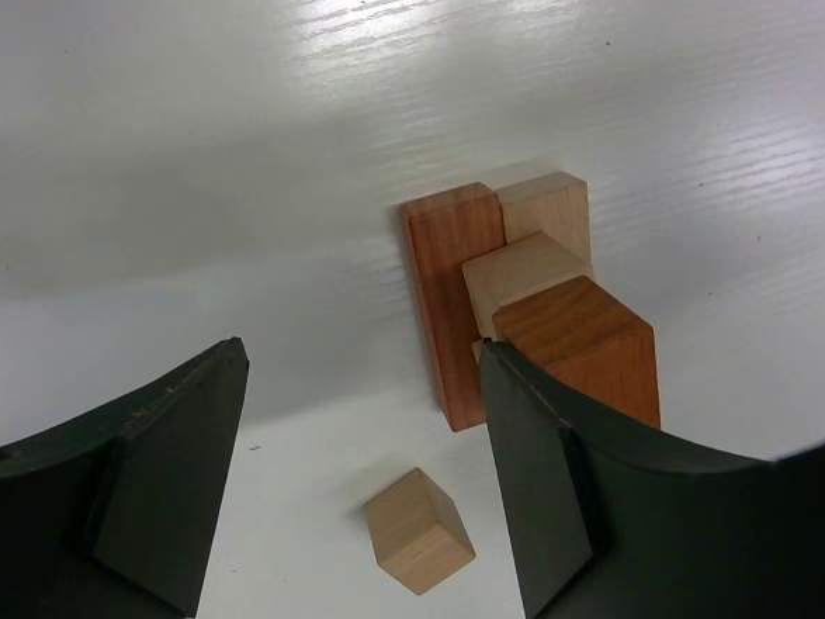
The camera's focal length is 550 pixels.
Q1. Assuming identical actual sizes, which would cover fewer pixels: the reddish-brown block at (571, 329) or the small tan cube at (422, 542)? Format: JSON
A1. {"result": "the small tan cube"}

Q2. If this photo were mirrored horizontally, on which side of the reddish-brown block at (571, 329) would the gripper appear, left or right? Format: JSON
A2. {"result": "right"}

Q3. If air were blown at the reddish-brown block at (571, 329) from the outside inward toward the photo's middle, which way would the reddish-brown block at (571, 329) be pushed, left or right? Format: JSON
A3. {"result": "left"}

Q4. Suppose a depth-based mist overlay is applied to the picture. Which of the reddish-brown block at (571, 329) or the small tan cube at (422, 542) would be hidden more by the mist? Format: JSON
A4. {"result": "the small tan cube"}

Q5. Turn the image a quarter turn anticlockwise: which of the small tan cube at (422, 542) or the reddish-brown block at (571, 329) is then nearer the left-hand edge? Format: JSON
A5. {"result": "the reddish-brown block"}

